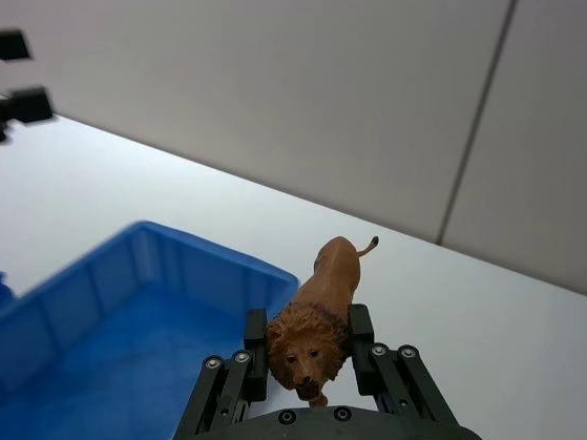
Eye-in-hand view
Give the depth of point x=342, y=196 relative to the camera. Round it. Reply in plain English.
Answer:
The scene depth at point x=342, y=196 is 57cm.
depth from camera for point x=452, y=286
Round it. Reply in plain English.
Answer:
The distance between the lens and point x=452, y=286 is 46cm.
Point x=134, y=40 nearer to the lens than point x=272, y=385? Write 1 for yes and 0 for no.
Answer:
0
